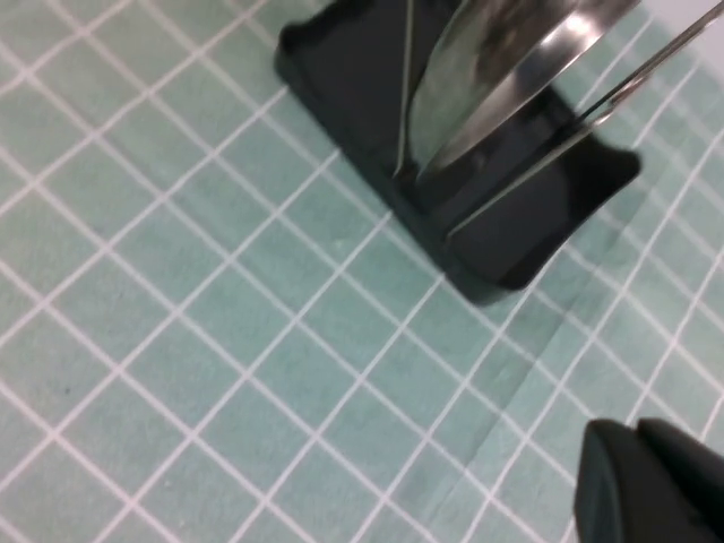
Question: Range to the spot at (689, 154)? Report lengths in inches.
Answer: around 19 inches

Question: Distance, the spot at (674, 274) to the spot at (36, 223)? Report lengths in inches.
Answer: around 15 inches

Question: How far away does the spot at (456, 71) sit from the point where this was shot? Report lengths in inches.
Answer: around 12 inches

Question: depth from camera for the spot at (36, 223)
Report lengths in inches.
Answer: around 13 inches

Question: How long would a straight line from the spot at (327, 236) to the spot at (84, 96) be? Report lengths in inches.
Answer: around 6 inches

